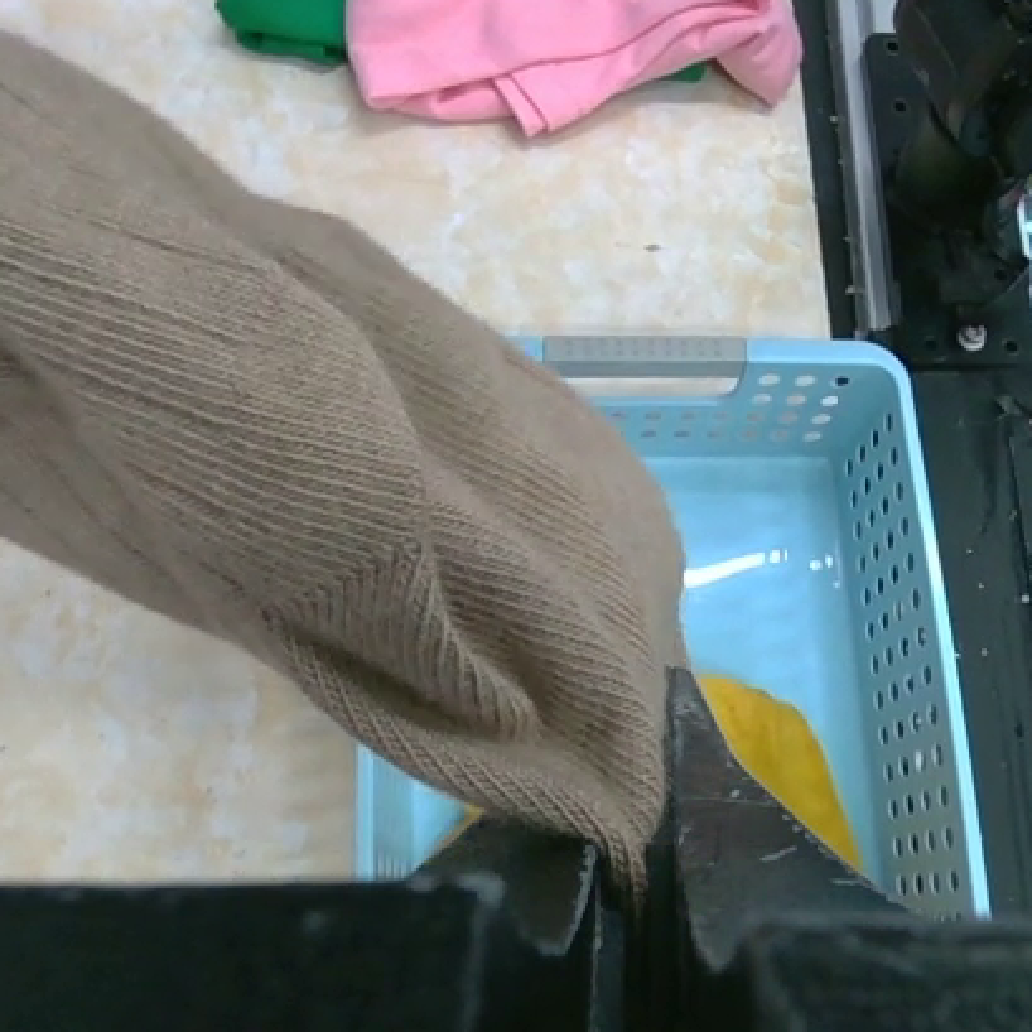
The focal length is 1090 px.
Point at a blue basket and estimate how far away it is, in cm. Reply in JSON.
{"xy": [770, 420], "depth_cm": 47.2}
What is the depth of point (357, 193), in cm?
53.2
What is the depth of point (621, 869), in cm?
8.5
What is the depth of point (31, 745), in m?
0.434
